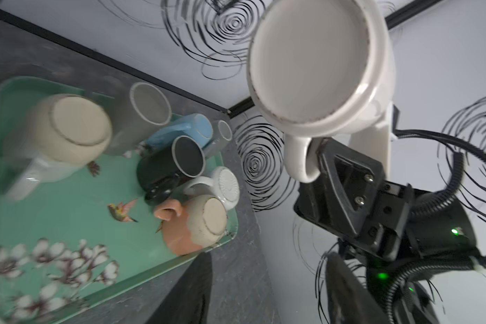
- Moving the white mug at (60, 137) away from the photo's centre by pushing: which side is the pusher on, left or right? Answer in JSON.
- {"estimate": "right"}
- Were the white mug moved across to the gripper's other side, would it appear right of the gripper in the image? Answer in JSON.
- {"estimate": "yes"}
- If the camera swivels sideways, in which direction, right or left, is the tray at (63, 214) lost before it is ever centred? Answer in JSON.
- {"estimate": "right"}
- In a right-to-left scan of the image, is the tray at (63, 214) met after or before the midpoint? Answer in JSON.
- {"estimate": "after"}
